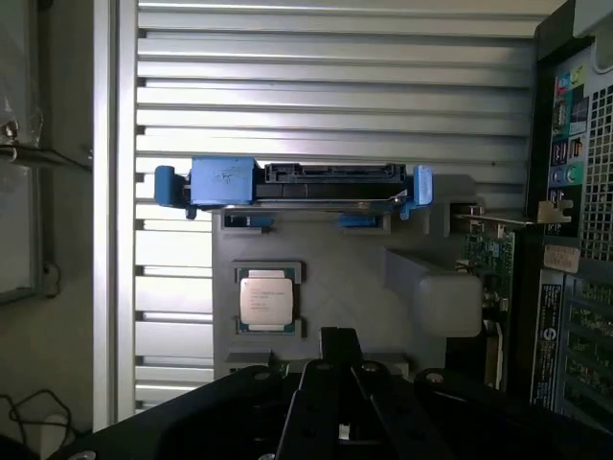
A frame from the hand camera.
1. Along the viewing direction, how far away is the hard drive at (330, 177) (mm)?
The z-distance from the camera to the hard drive at (330, 177) is 161 millimetres.
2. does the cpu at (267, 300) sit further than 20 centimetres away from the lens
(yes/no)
Yes.
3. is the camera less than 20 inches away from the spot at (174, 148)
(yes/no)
Yes.
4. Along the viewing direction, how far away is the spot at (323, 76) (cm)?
Relative to the camera, the spot at (323, 76) sits at a depth of 31.2 centimetres.
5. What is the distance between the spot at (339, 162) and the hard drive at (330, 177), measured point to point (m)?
In the real scene, the spot at (339, 162) and the hard drive at (330, 177) are separated by 0.160 metres, point to point.
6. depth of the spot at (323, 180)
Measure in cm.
The range from the camera to the spot at (323, 180) is 16.2 centimetres.
